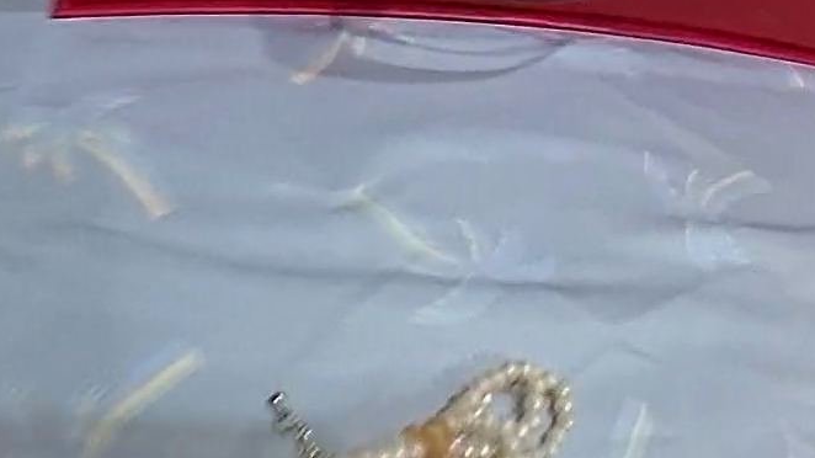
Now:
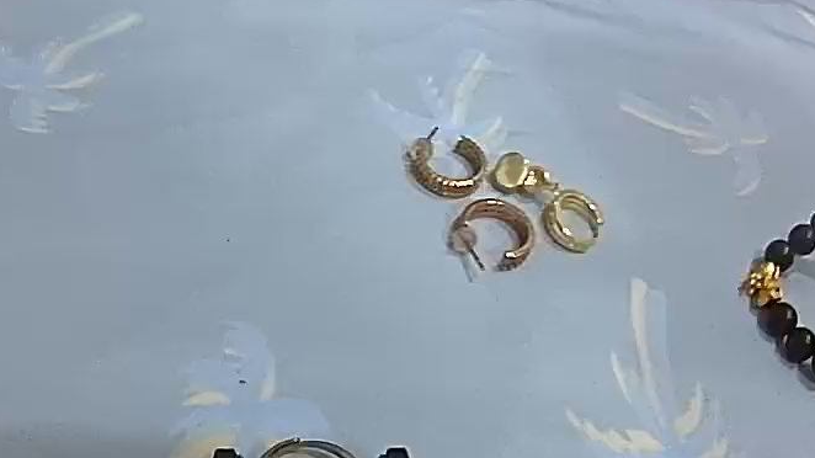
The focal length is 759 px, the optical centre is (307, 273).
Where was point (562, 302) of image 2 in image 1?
out of view
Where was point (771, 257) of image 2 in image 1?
out of view
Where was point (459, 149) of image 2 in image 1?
out of view
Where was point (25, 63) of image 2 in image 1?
[50, 441]
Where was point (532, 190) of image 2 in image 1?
out of view
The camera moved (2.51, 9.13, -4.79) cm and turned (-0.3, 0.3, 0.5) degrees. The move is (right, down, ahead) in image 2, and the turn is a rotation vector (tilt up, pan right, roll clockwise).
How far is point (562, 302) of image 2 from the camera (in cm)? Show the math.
Same point in image 1: out of view, so can't triangulate
Depth by eye ≈ 15.8 cm
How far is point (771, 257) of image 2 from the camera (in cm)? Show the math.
Same point in image 1: out of view, so can't triangulate
Depth by eye ≈ 16.7 cm
